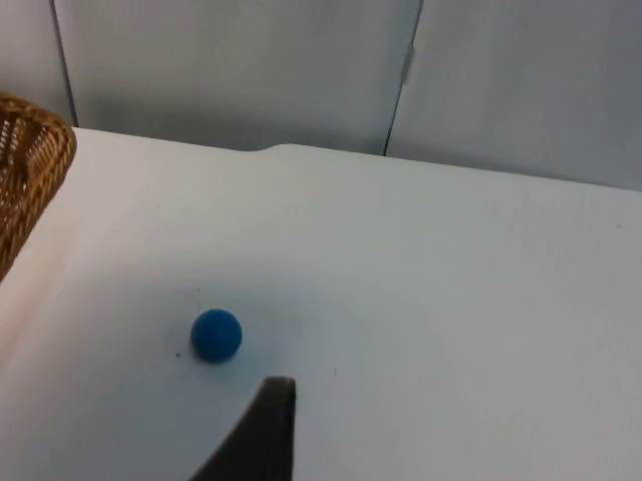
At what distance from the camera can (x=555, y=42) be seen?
697 millimetres

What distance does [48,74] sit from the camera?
0.76 metres

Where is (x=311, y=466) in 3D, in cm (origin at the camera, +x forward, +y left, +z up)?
(48.2, 0.7, -16.4)

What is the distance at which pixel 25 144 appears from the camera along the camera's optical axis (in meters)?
0.48

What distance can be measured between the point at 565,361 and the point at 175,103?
1.793ft

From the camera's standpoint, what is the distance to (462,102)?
0.76 metres

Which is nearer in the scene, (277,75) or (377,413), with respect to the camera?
(377,413)

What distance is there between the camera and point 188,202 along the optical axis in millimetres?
670

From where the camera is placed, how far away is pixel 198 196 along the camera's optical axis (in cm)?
68.0

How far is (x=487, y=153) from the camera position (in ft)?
2.68

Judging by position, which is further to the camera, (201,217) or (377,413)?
(201,217)

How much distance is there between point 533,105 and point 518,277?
0.23 meters

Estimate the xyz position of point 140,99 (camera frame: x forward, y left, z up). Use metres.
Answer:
(0.777, 0.226, 0.201)

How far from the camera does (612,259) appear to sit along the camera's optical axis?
0.72 m

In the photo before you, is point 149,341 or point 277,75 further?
point 277,75

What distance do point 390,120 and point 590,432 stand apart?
435 millimetres

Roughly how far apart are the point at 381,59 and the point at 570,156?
0.950 ft

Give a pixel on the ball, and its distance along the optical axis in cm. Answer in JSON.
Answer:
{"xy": [216, 336], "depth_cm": 51.1}
